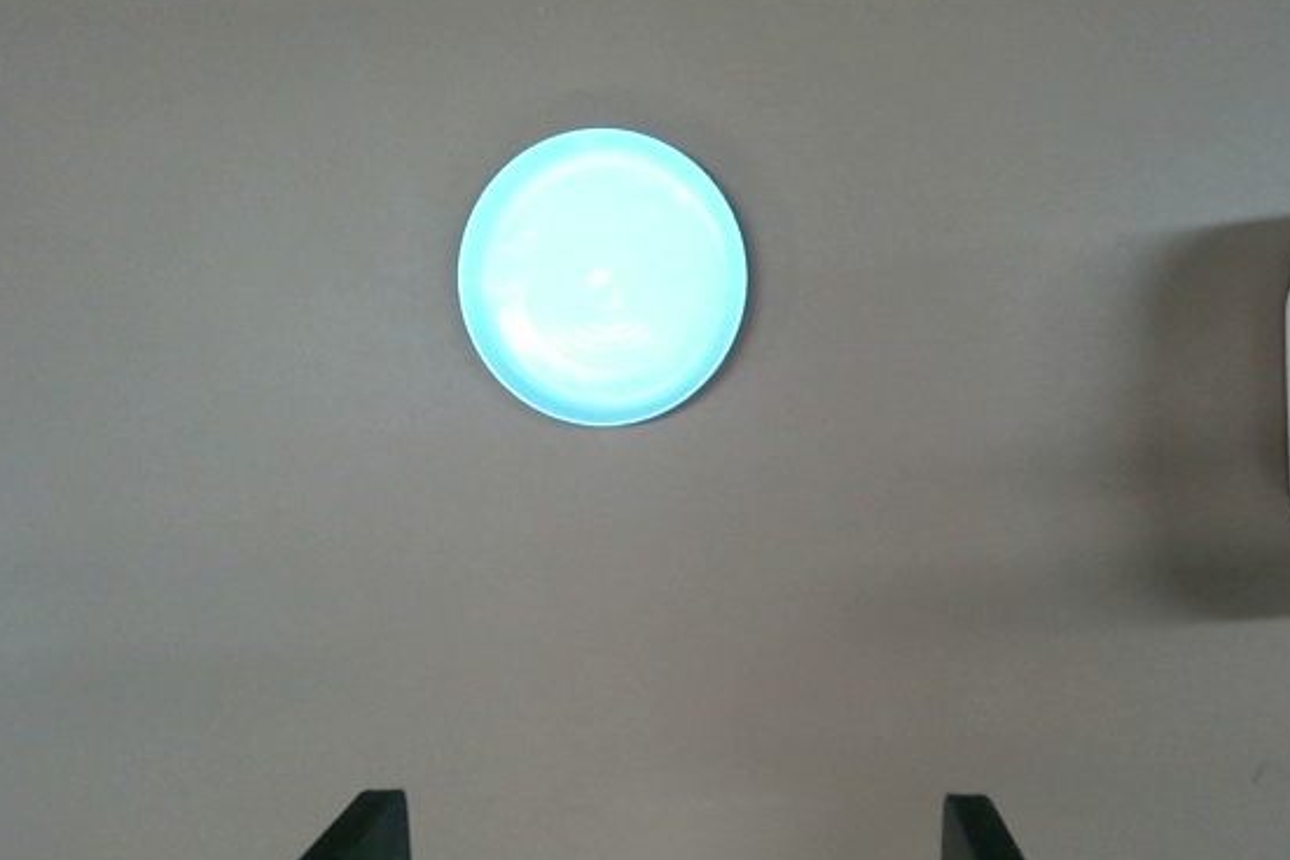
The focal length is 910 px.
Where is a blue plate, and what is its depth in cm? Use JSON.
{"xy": [604, 276], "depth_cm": 58.7}
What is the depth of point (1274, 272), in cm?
56.9
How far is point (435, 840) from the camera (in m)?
0.652
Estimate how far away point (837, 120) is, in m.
0.572
